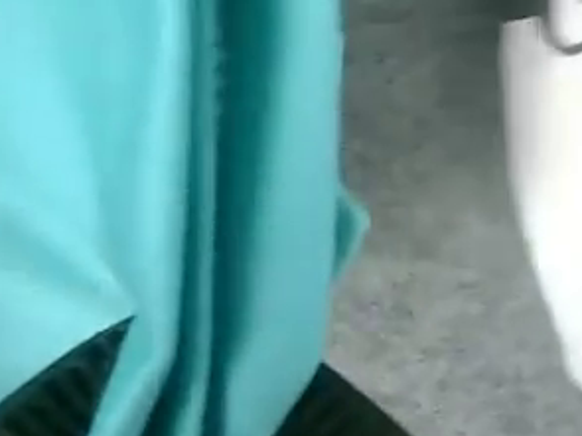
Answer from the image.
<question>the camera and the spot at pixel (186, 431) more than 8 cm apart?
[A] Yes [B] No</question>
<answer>A</answer>
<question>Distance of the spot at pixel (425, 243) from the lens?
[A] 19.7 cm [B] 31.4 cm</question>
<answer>A</answer>
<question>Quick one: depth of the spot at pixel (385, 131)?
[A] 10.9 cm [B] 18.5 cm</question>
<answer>B</answer>
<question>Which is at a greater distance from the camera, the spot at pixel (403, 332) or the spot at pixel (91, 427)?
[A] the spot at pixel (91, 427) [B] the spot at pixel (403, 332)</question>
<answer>B</answer>
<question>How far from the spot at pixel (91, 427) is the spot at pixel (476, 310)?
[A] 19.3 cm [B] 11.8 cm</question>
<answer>B</answer>
